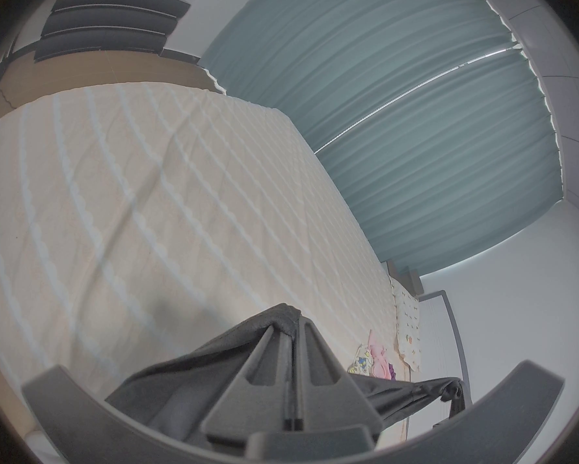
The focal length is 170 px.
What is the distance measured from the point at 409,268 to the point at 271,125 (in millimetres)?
1916

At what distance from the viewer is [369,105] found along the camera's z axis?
1030 millimetres

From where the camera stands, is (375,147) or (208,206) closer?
(208,206)

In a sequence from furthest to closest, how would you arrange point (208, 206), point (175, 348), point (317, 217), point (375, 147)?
point (375, 147) → point (317, 217) → point (208, 206) → point (175, 348)

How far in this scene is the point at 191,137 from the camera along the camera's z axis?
32.7 cm

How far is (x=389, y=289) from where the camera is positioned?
116.4cm

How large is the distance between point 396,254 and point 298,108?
5.521ft

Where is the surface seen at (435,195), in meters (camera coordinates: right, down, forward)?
(1.256, -0.314, 1.148)

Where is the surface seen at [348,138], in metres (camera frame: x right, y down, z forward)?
(0.476, -0.751, 1.216)

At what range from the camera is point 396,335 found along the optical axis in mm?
867

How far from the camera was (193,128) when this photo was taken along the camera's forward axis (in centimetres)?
34.3

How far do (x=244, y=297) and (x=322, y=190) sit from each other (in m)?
0.708

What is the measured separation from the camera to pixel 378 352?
53.0 cm

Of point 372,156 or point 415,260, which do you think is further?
point 415,260

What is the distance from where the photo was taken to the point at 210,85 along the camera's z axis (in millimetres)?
1287

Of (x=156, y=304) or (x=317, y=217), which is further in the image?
(x=317, y=217)

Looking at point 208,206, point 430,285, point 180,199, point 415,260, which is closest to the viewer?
point 180,199

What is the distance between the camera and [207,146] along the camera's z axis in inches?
14.16

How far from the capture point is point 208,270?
25.4cm

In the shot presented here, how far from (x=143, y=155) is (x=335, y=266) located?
63.4 centimetres

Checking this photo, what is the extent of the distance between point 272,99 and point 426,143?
1.339m

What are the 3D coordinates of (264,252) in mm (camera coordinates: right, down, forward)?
(-56, 45, 366)

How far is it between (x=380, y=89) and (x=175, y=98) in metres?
1.367
